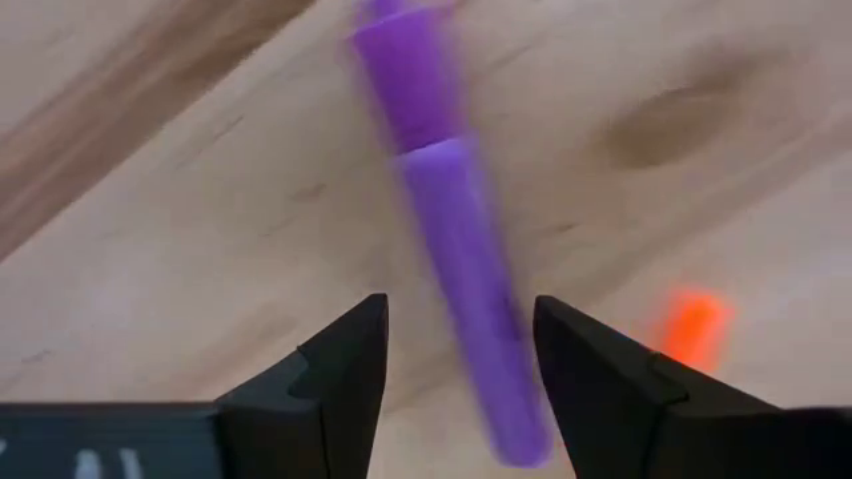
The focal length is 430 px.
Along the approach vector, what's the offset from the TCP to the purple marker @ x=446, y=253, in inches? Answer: Approximately 0.2 in.
